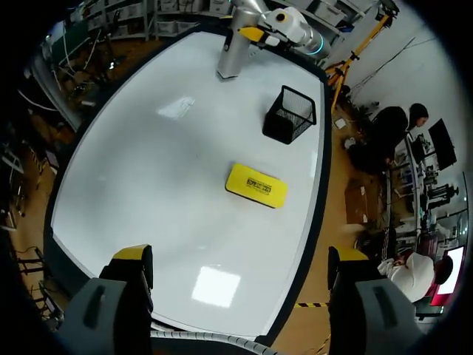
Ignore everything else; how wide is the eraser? 52 mm
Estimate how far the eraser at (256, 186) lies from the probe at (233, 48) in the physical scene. 286 mm
